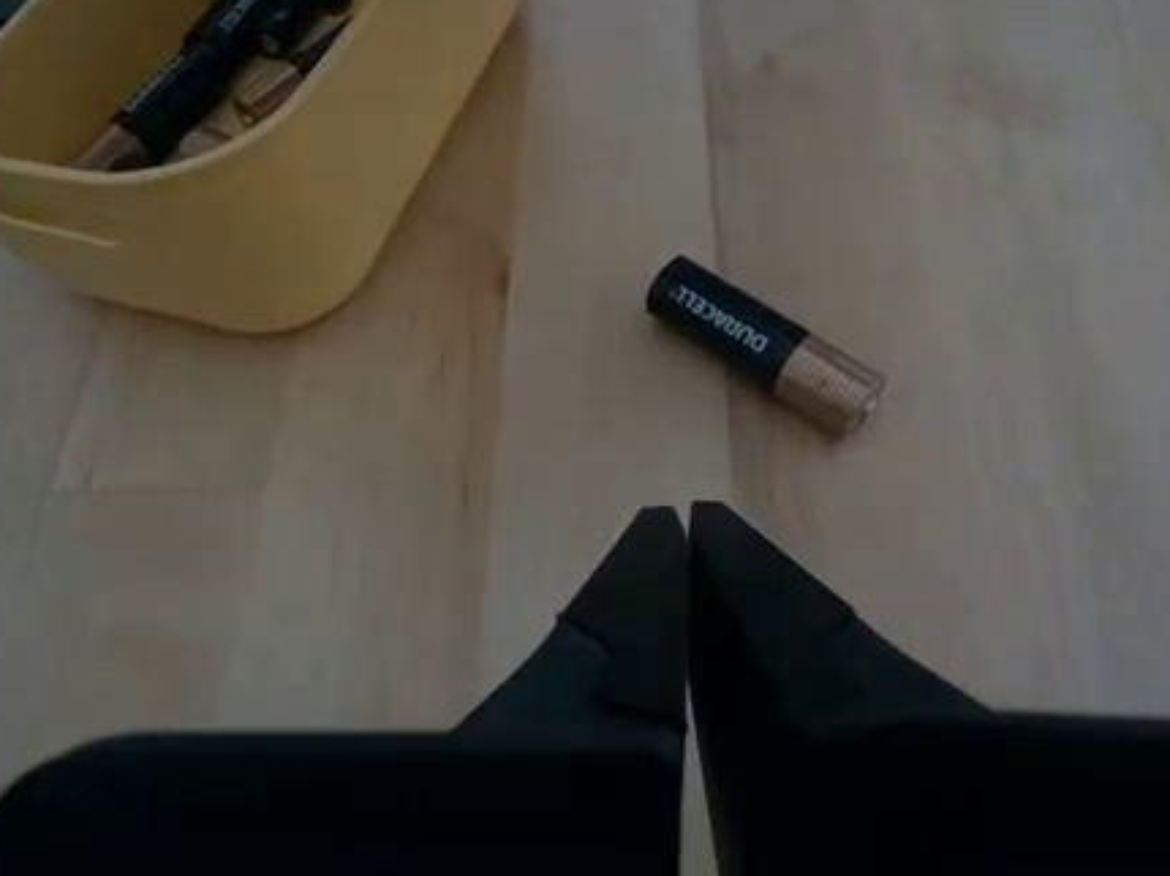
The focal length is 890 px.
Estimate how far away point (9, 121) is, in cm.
19.7
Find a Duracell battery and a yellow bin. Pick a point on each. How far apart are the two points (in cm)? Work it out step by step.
Duracell battery: pixel (828, 387), depth ≈ 16.6 cm
Yellow bin: pixel (229, 238), depth ≈ 16.0 cm
Offset in the image plane ≈ 11.4 cm
Depth offset = 16.6 − 16.0 = 0.6 cm
Total distance = √(offset in the image plane² + depth offset²) = √(11.4² + 0.6²) = 11.4 cm
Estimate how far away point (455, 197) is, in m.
0.211
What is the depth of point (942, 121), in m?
0.210
